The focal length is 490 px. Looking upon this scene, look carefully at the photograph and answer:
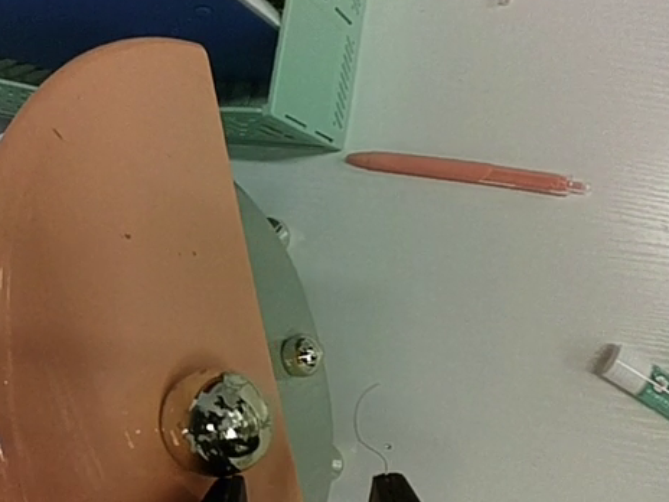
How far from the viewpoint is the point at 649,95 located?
0.233 meters

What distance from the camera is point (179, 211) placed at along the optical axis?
0.106 m

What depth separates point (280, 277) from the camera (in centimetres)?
27.9

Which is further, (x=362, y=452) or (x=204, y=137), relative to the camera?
(x=362, y=452)

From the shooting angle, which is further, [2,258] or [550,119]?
[550,119]

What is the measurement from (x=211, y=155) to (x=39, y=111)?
4.5 cm

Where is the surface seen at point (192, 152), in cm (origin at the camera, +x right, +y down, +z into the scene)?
(-3.4, -2.4, 11.2)

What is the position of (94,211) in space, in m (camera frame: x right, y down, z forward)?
(-0.047, -0.008, 0.088)

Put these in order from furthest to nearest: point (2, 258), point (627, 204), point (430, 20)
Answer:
point (430, 20), point (627, 204), point (2, 258)

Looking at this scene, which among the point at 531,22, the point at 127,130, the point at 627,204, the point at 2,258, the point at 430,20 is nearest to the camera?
the point at 2,258

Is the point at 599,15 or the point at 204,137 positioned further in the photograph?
the point at 599,15

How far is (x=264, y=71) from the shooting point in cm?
31.0

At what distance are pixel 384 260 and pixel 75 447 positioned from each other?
0.790 ft

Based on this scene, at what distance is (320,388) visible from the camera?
0.282 m

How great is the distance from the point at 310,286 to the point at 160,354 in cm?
22.8

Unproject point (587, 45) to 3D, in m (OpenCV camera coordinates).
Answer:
(0.152, -0.121, 0.248)

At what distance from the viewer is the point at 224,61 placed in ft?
0.957

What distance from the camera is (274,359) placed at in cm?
25.1

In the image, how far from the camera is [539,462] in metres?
0.255

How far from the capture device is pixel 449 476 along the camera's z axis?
0.912ft

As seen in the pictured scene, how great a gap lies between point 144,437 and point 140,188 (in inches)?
2.02

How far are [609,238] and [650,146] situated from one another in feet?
0.193

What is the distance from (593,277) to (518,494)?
0.136 metres
